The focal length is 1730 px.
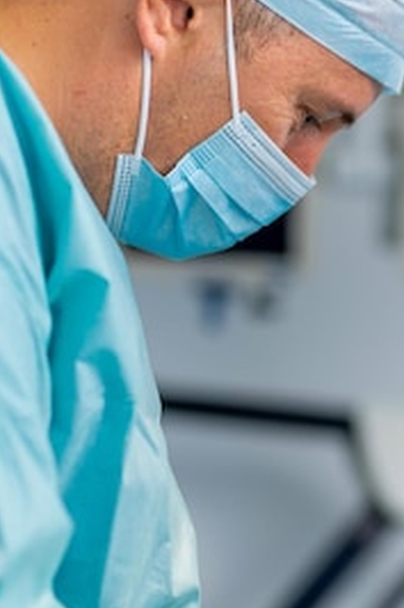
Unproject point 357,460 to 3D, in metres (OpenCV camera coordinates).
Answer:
(0.41, 0.41, 4.54)

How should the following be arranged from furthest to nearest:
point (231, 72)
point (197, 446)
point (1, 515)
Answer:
point (197, 446) > point (231, 72) > point (1, 515)

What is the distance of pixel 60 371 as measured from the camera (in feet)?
3.63

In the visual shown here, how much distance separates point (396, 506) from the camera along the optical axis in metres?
4.39

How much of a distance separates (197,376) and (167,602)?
3912mm

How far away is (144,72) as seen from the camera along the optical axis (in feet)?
4.35

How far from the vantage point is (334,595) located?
4.96 meters

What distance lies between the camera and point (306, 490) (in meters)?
5.00

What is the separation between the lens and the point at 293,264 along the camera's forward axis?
4116 mm

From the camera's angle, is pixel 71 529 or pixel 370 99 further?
pixel 370 99

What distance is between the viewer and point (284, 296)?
510 centimetres

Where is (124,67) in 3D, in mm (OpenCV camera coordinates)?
(-59, -179, 1321)

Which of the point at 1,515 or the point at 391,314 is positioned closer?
the point at 1,515

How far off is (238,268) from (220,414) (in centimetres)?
62

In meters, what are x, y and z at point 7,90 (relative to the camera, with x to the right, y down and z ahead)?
(-0.13, -0.14, 1.14)

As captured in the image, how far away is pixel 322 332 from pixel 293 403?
24cm

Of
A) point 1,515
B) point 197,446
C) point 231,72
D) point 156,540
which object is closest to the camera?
point 1,515

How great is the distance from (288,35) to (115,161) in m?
0.17

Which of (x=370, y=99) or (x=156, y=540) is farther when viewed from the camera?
(x=370, y=99)

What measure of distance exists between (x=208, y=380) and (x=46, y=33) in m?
3.78

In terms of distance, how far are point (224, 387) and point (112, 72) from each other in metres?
3.77

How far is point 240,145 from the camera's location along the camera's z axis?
1.38 metres

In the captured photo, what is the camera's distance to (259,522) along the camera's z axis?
4.98m
